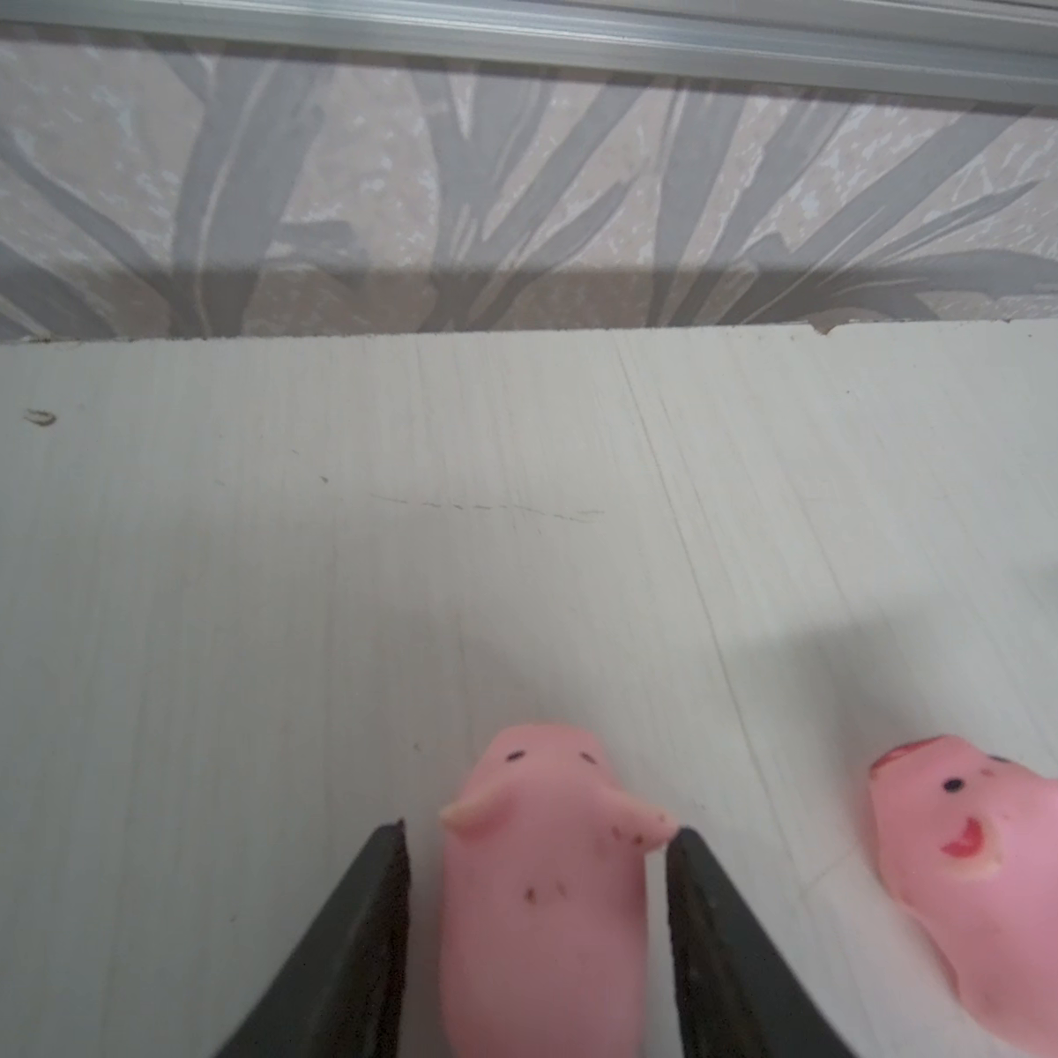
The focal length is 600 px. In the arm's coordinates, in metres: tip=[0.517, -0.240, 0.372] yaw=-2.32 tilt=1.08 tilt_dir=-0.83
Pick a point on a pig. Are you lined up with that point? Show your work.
Pig: at (552, 835)
Where the gripper would land if lowered straight down: (541, 870)
Error right in the image: about -0.001 m
Error up in the image: about 0.002 m
Image right, in the arm's axes = (cos(yaw), sin(yaw)) = (cos(-2.32), sin(-2.32)) = (-0.681, -0.732)
Image up, in the arm's axes = (-sin(yaw), cos(yaw)) = (0.732, -0.681)
Move = error right * image right + error up * image up = -0.001 * (-0.681, -0.732) + 0.002 * (0.732, -0.681) = (0.002, -0.001) m
Target = tip + move = (0.517, -0.240) + (0.002, -0.001) = (0.519, -0.241) m
Length of the move = sqrt(0.002^2 + (-0.001)^2) = 0.002 m
Lined up (within 0.02 m)? 0.002 < 0.02, so yes
